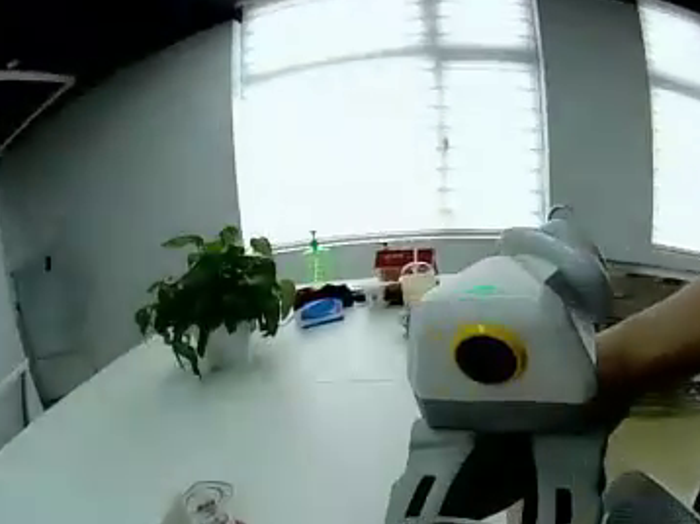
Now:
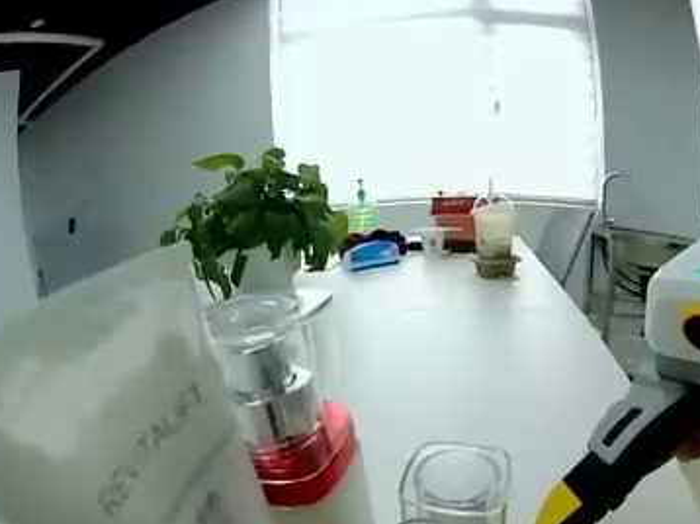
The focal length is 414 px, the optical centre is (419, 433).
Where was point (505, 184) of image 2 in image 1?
[454, 220]
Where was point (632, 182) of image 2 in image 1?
[575, 214]
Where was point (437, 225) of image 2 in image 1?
[379, 279]
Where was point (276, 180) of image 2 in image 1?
[231, 265]
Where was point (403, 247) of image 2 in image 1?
[349, 300]
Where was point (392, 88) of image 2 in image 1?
[346, 130]
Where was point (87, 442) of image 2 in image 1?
out of view
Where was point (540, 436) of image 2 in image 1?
hidden
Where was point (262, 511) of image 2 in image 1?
out of view
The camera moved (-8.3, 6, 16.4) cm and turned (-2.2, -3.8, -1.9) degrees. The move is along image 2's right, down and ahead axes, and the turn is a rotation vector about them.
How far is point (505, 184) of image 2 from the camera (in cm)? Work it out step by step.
Match in image 1: (454, 220)
Lens distortion: too large to triangulate
Estimated depth ≈ 193.8 cm
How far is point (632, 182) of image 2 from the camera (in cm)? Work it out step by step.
Match in image 1: (575, 214)
Lens distortion: too large to triangulate
Estimated depth ≈ 172.6 cm
